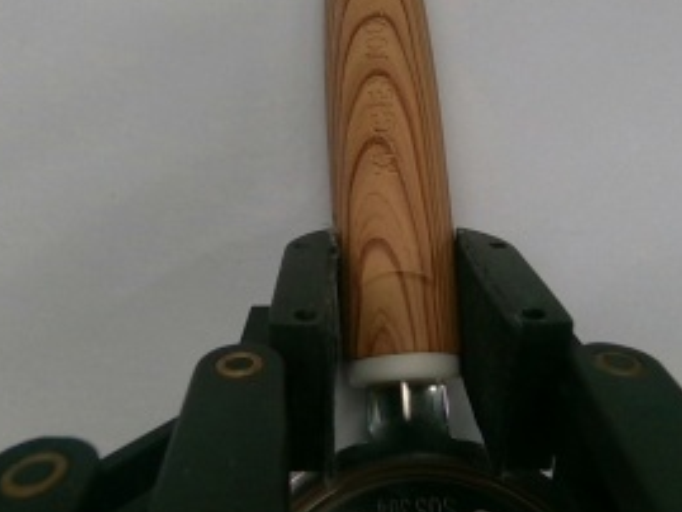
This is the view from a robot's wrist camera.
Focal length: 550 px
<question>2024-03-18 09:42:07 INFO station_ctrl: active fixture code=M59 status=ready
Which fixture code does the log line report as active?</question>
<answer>The active fixture code is M59.</answer>
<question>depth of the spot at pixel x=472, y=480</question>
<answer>approximately 78 mm</answer>
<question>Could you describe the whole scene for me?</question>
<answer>Two black gripper jaws close in from the left and right around a brown handle with a wood-grain look. The handle ends in a white collar and a shiny metal neck, near a dark round part with lettering at the bottom edge. Behind everything is a plain, pale grey surface.</answer>
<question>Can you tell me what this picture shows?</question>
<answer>A dark gripper is holding a handle with a wood-grain pattern, with a white ring and shiny metal at its near end, against a plain pale background.</answer>
